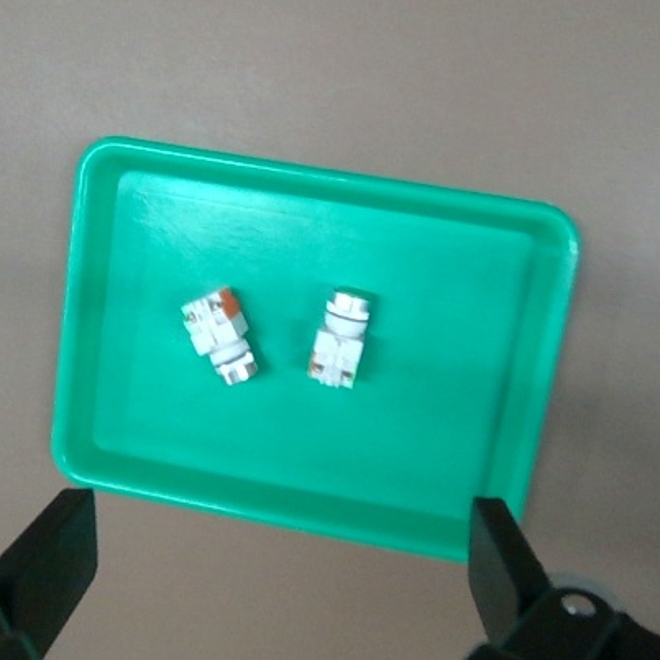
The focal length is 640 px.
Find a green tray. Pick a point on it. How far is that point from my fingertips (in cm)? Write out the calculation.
Where the fingertips would meet: at (283, 533), depth ≈ 16.4 cm
Green tray: at (381, 462), depth ≈ 46.6 cm
Ahead = object depth - fingertip depth = 46.6 - 16.4 = 30.2 cm
Right of the fingertips ≈ 5.3 cm
Down from the fingertips ≈ 6.2 cm
Total distance = √(ahead² + right² + down²) = √(30.2² + 5.3² + 6.2²) = 31.3 cm
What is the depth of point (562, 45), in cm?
41.4
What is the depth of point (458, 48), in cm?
42.0
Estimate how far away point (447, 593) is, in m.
0.477
